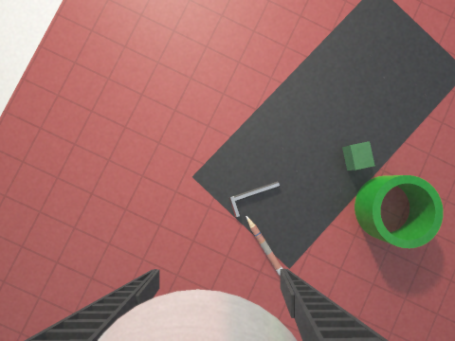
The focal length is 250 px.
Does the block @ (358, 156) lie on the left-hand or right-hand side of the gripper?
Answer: right
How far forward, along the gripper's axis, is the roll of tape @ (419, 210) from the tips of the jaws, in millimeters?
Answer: around 217 mm
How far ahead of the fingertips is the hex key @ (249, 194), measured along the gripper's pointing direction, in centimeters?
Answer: around 22.3 cm
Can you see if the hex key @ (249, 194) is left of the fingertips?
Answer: no
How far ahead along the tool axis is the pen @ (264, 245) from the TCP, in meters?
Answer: around 0.219 m
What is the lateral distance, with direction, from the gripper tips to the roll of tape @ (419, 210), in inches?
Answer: right by 10.9 in
